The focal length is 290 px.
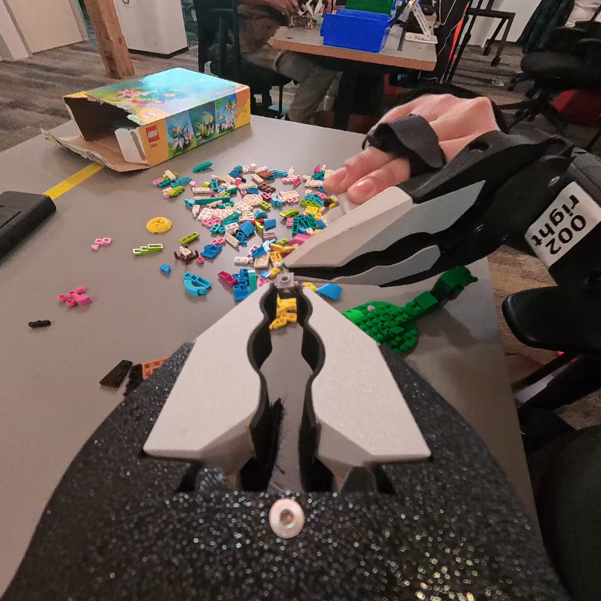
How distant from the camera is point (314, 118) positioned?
1945 millimetres

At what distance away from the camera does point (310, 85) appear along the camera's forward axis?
1784mm

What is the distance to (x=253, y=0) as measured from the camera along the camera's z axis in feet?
4.917

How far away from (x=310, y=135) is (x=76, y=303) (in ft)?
1.733

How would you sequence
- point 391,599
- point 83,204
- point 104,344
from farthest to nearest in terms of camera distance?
point 83,204, point 104,344, point 391,599

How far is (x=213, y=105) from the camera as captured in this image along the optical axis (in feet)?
1.704

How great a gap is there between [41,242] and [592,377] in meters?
0.721

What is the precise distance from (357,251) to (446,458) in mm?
99

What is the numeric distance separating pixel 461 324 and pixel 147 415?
1.041 feet

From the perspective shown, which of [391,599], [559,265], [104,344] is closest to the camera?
[391,599]

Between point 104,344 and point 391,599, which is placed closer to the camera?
point 391,599

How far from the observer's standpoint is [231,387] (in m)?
0.077

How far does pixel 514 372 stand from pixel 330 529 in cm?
127.5

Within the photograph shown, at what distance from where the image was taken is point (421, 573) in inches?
1.68

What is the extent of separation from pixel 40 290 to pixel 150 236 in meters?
0.129

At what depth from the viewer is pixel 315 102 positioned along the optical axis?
6.146 feet

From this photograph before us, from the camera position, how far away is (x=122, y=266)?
31.8 cm

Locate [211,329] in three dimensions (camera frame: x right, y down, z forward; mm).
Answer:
(-32, 11, 100)

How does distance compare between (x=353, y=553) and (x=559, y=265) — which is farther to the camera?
(x=559, y=265)

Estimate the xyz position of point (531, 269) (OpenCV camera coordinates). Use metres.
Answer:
(1.118, -0.142, 1.509)

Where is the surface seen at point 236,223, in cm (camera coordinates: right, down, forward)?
(-8.4, -9.7, 37.2)

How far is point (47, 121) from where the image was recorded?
2.152m
